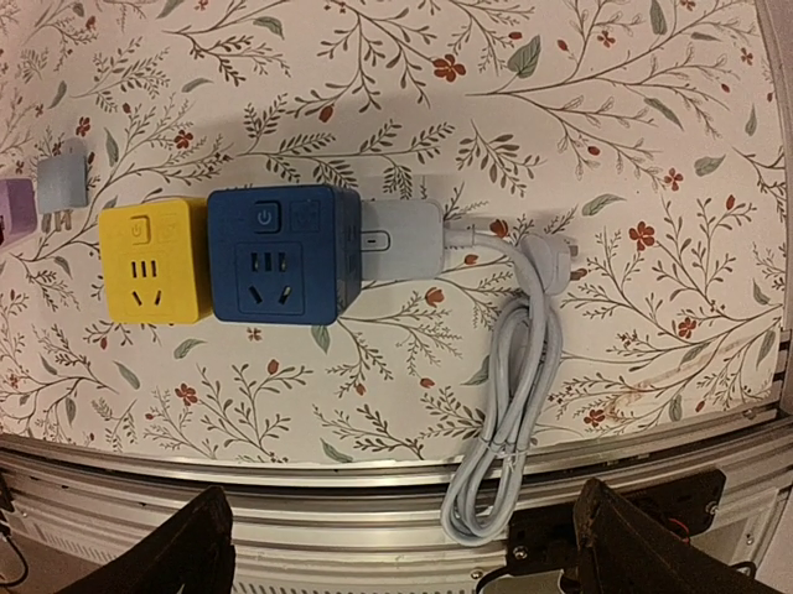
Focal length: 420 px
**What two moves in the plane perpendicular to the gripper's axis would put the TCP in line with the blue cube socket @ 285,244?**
left by 4.7 cm; up by 3.5 cm

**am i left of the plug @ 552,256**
yes

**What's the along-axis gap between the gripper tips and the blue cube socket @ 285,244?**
around 10.1 cm

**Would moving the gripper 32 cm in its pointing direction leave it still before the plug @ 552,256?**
no

